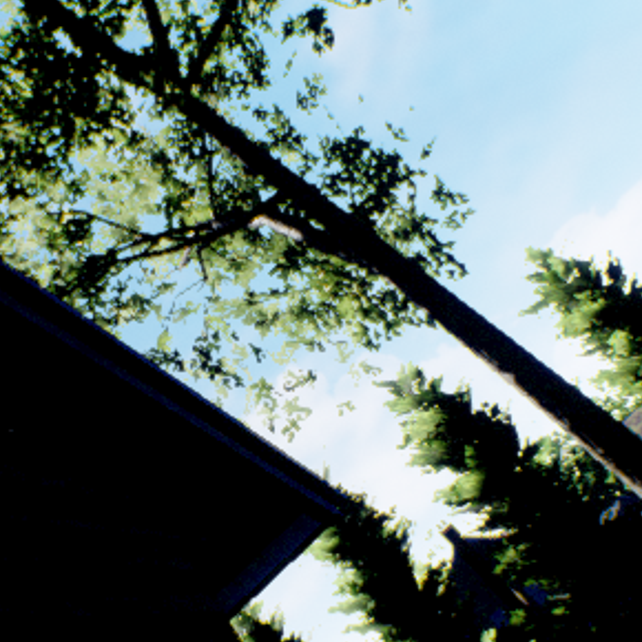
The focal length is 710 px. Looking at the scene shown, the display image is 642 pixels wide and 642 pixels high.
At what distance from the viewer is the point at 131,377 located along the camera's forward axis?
3.21 m

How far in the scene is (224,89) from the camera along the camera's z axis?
15.8 meters

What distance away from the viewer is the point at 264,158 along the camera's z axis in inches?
489

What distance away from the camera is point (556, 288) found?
84.2 ft

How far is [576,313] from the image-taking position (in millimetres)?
24704
